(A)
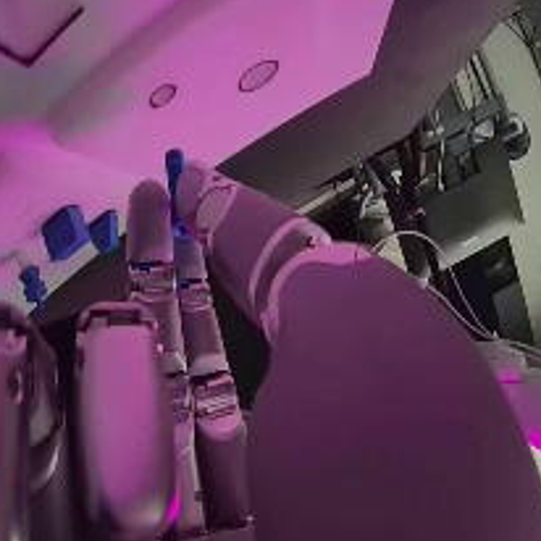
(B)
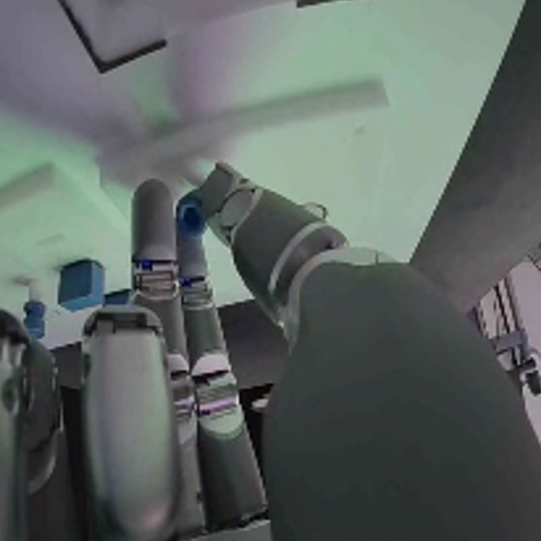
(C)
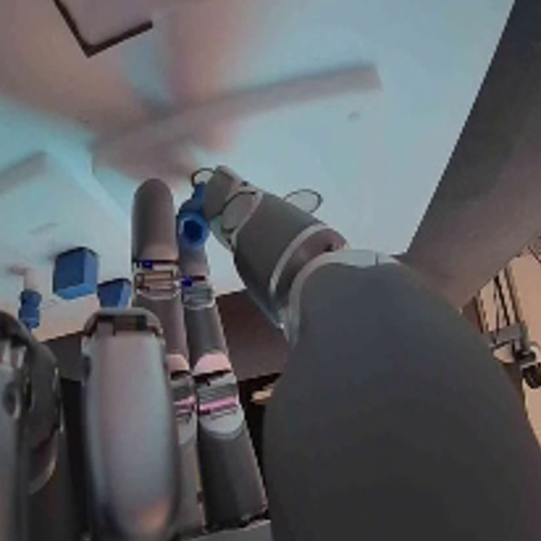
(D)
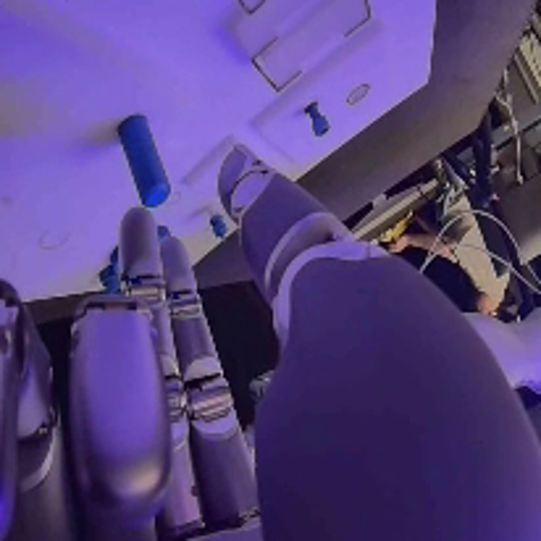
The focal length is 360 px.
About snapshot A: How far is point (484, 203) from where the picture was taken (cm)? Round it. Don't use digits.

one hundred thirty-three centimetres

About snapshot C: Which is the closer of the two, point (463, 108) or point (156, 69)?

point (156, 69)

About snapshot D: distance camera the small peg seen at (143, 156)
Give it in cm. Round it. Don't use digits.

seventeen centimetres

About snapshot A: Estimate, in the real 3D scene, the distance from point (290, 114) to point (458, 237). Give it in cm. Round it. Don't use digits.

one hundred thirty-six centimetres

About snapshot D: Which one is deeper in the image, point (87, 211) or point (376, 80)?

point (376, 80)

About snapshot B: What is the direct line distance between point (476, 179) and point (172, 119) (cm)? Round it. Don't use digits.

seventeen centimetres

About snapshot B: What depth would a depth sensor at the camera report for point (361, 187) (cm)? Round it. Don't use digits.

seventeen centimetres

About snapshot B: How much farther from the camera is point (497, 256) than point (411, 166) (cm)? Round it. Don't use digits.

thirteen centimetres

